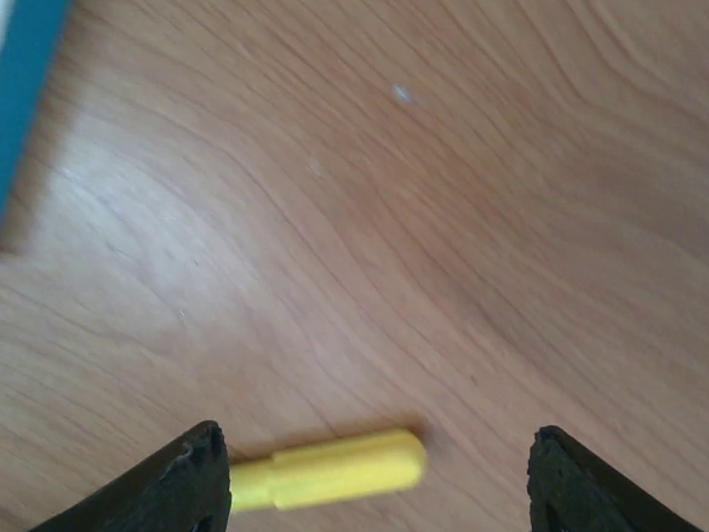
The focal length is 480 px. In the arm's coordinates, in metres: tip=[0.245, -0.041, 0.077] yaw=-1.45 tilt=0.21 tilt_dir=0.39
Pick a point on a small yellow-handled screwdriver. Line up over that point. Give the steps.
Small yellow-handled screwdriver: at (386, 462)
Going straight down, the gripper lands at: (392, 317)
Error right in the image ≈ -0.003 m
Error up in the image ≈ -0.049 m
Image right, in the arm's axes = (cos(yaw), sin(yaw)) = (cos(-1.45), sin(-1.45)) = (0.121, -0.993)
Image up, in the arm's axes = (-sin(yaw), cos(yaw)) = (0.993, 0.121)
Move = error right · image right + error up · image up = -0.003 · (0.121, -0.993) + (-0.049) · (0.993, 0.121) = (-0.049, -0.003) m
Target = tip + move = (0.245, -0.041) + (-0.049, -0.003) = (0.196, -0.044) m
Distance to move = √((-0.049)² + (-0.003)²) = 0.049 m
Lined up before moving (within 0.02 m)? 0.049 ≥ 0.02, so no
